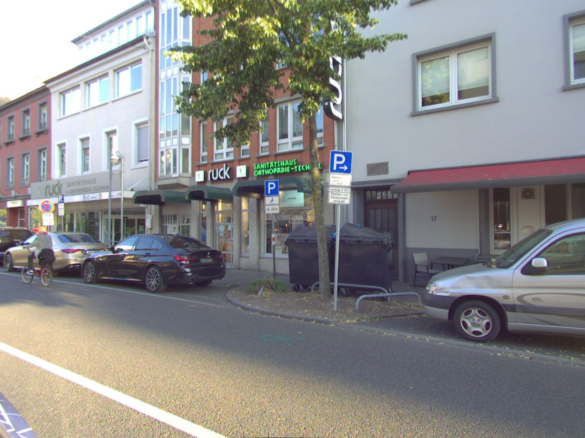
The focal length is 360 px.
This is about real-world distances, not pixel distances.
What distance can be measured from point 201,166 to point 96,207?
22.7ft

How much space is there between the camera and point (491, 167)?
879cm

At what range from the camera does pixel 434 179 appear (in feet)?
27.4

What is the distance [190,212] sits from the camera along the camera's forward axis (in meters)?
14.8

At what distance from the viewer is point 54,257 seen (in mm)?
9442

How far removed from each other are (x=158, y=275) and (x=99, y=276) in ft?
8.27

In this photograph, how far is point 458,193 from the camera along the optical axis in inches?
373

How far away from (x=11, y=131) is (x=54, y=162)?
7.30 metres

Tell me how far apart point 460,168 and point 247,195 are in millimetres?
6410

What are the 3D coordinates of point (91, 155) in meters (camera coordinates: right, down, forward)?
(-10.52, -3.22, 18.82)

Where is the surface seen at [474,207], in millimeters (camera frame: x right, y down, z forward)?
(4581, -280, 9277)

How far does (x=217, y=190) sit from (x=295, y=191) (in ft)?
9.35

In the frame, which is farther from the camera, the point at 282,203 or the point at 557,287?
the point at 282,203

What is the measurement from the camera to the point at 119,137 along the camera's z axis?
693 inches

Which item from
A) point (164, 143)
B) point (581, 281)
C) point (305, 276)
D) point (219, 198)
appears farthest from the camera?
point (164, 143)

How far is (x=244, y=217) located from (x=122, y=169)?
17.4 feet

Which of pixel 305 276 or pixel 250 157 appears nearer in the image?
pixel 305 276

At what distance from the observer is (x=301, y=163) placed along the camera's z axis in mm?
11971

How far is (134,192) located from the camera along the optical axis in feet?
50.8

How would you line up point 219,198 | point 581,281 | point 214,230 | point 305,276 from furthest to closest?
point 214,230, point 219,198, point 305,276, point 581,281

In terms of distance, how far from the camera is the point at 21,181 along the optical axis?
23.3 m

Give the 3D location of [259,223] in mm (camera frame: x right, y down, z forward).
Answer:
(-1173, 163, 12878)
